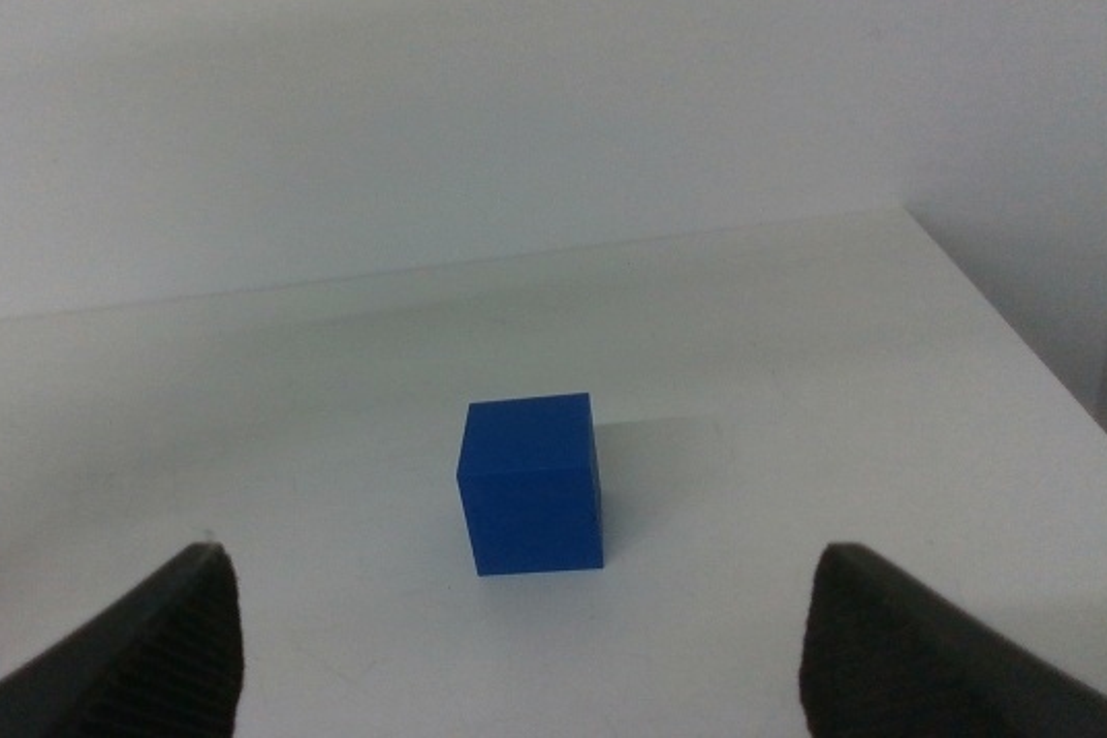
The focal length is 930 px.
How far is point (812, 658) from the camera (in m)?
0.116
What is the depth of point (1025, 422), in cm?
40.2
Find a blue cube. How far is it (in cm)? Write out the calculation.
Pixel: (529, 490)
Endpoints: (520, 399), (535, 572)
Span in the image = √((535 - 520)² + (572 - 399)²) = 174 px
Physical span ≈ 6.8 cm
Distance = focal length × physical span / span in the image = 930 × 6.8 / 174 = 36.3 cm
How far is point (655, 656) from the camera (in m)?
0.330
